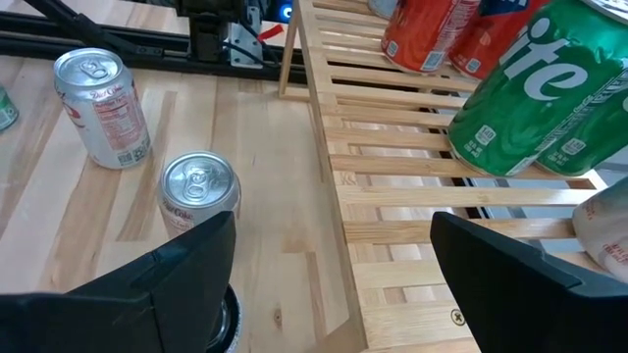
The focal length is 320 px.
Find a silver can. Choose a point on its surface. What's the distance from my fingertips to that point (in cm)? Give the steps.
Where the fingertips would meet: pixel (342, 228), depth ≈ 10.9 cm
Silver can: pixel (199, 187), depth ≈ 24.3 cm
Forward = object depth - fingertip depth = 24.3 - 10.9 = 13.4 cm
Right of the fingertips ≈ -9.6 cm
Down from the fingertips ≈ -0.8 cm
Total distance = sqrt(forward^2 + right^2 + down^2) = sqrt(13.4^2 + (-9.6)^2 + (-0.8)^2) = 16.5 cm
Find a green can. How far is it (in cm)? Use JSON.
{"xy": [563, 63], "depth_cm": 17.2}
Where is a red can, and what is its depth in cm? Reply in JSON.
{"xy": [428, 24], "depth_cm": 27.3}
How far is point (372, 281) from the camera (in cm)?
17.8
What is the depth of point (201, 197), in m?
0.239
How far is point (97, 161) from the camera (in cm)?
35.4
